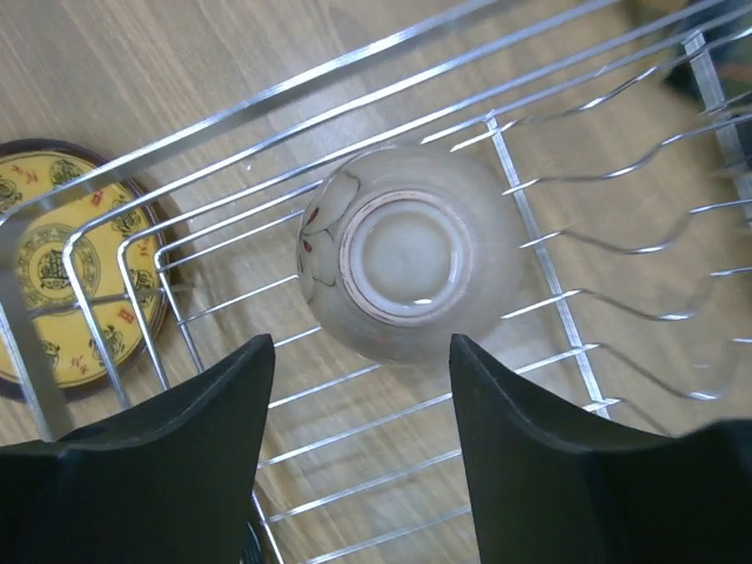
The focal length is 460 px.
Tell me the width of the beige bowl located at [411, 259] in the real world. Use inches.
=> Around 3.8 inches across.
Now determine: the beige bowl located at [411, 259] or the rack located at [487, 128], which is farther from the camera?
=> The rack is deeper.
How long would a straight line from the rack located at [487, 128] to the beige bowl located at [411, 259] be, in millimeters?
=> About 125 millimeters apart.
